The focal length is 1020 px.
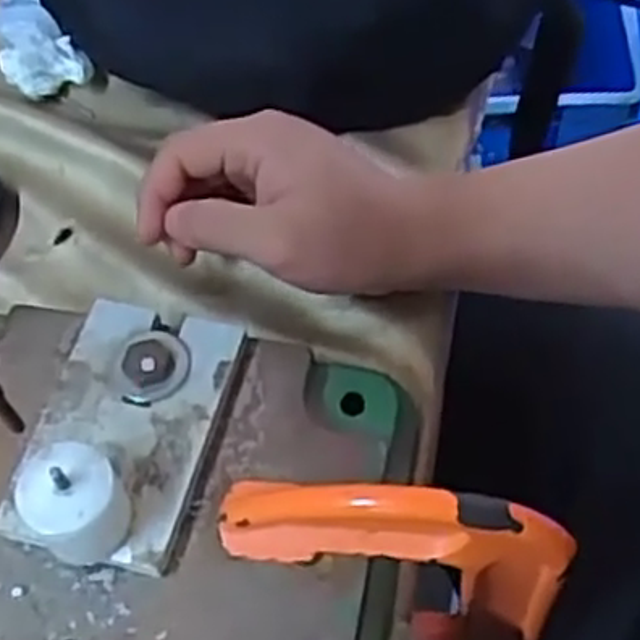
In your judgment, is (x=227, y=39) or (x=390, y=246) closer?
(x=390, y=246)

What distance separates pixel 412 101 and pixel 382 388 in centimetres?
15.8

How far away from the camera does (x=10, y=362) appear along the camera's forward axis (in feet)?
1.303

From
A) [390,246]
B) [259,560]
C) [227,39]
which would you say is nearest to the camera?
[259,560]

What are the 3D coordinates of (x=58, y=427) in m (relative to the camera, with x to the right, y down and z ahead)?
(-0.095, 0.039, 0.377)

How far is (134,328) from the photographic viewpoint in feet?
1.289

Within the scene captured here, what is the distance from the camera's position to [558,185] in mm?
409

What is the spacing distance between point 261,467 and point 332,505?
0.051m

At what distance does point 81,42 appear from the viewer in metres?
0.504

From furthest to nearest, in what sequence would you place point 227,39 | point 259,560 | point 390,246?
point 227,39
point 390,246
point 259,560

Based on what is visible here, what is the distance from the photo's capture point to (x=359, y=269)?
1.314ft

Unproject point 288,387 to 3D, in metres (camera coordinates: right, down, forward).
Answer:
(-0.012, 0.025, 0.390)

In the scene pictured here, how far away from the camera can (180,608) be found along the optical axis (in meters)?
0.352

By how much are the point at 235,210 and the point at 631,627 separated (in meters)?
0.243

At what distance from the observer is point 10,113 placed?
1.669 feet

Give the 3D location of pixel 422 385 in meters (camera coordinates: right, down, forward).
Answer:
(0.043, 0.027, 0.426)

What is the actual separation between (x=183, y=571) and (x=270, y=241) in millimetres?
125

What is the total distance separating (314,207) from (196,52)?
0.135 meters

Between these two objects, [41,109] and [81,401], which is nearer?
[81,401]

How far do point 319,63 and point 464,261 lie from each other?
126mm

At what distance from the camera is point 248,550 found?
354mm

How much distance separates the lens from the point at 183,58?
1.584ft
